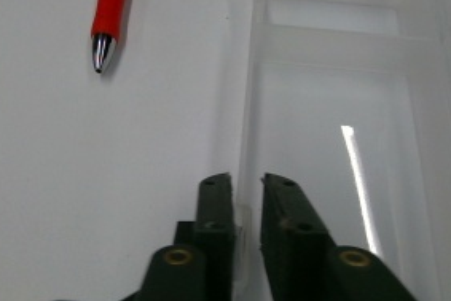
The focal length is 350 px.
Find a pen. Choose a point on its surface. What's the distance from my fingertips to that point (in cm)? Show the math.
Where the fingertips would meet: at (238, 196), depth ≈ 11.2 cm
Pen: at (105, 32), depth ≈ 14.4 cm
Ahead = object depth - fingertip depth = 14.4 - 11.2 = 3.2 cm
Right of the fingertips ≈ -5.3 cm
Down from the fingertips ≈ -6.6 cm
Straight-line distance = √(ahead² + right² + down²) = √(3.2² + (-5.3)² + (-6.6)²) = 9.0 cm
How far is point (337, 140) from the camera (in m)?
0.134
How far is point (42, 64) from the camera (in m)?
0.147
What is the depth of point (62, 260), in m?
0.114
